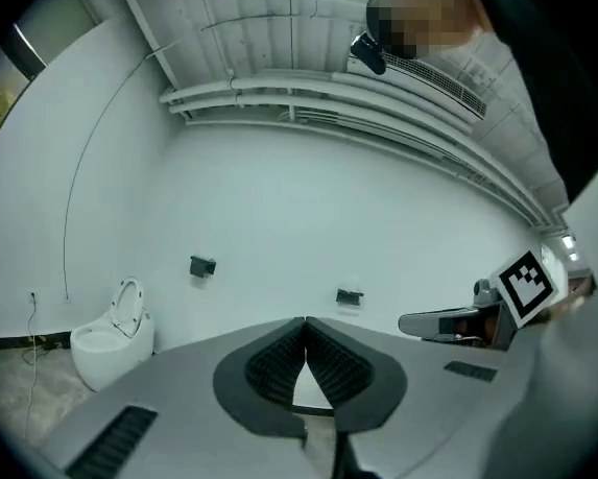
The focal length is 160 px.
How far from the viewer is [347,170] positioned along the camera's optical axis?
4.281ft

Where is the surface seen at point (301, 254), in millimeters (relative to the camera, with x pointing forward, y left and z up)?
(1158, -15, -108)

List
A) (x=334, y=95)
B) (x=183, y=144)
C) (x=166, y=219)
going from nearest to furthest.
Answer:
(x=334, y=95) < (x=166, y=219) < (x=183, y=144)

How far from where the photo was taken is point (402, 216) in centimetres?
121.4

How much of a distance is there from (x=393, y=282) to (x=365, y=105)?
4.905ft

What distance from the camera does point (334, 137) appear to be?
1391 mm

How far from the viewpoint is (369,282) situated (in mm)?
1109

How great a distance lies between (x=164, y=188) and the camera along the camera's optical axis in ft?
4.252

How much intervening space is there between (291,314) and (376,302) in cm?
64.0

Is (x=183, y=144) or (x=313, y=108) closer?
(x=313, y=108)

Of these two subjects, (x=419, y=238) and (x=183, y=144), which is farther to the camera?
(x=183, y=144)

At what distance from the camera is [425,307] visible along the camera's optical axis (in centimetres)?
104.8

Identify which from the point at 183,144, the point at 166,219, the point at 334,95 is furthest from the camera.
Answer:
the point at 183,144

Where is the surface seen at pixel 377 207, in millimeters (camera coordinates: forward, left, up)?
(1231, -659, 274)

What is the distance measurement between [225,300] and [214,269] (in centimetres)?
24.9

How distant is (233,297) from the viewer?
1.092 m

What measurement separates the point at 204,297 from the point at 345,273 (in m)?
1.108

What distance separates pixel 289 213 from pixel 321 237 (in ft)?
1.031

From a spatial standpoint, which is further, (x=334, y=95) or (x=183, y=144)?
(x=183, y=144)

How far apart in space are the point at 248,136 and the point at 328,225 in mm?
1223

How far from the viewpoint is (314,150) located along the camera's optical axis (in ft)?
4.432

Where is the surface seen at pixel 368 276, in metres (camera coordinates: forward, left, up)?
(1.119, -0.529, -0.278)

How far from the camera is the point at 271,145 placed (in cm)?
136.9
